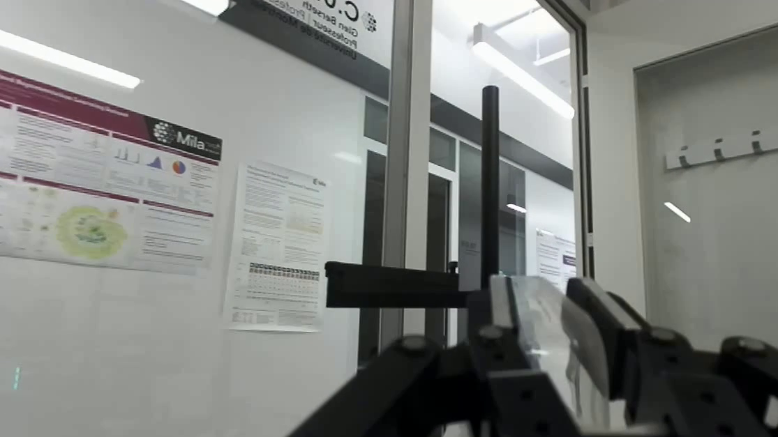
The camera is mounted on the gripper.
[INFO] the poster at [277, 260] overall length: 0.85 m
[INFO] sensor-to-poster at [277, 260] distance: 2.63 m
